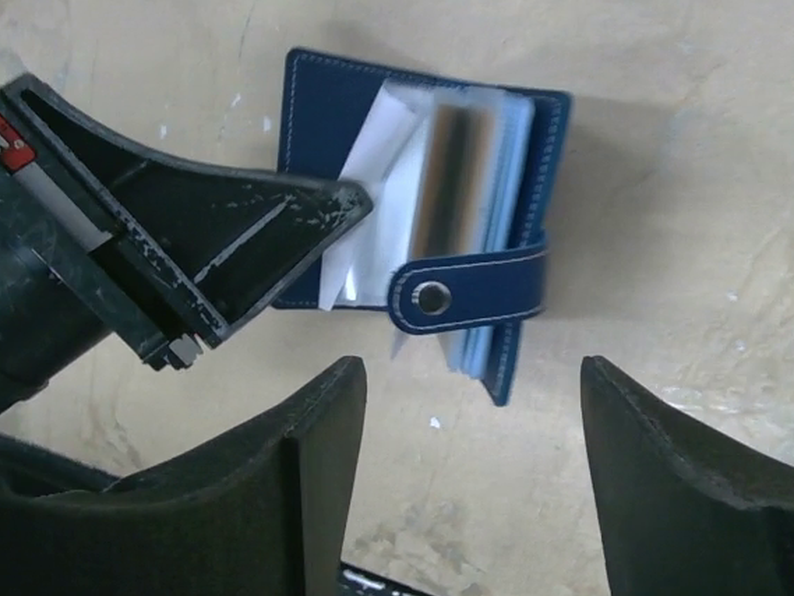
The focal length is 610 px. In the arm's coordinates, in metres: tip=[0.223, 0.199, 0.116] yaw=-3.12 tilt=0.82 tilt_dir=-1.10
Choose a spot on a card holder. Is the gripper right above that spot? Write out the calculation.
Card holder: at (477, 289)
Going straight down, the gripper lands at: (586, 299)
Error right in the picture ≈ -0.014 m
Error up in the picture ≈ 0.014 m
Picture right, in the arm's axes = (cos(yaw), sin(yaw)) = (cos(-3.12), sin(-3.12)) = (-1.000, -0.022)
Picture up, in the arm's axes = (-sin(yaw), cos(yaw)) = (0.022, -1.000)
Move = error right × picture right + error up × picture up = -0.014 × (-1.000, -0.022) + 0.014 × (0.022, -1.000) = (0.014, -0.014) m
Target = tip + move = (0.223, 0.199) + (0.014, -0.014) = (0.237, 0.185) m
Distance to move = √(0.014² + (-0.014)²) = 0.01980 m
Lined up (within 0.02 m)? 0.01980 < 0.02, so yes
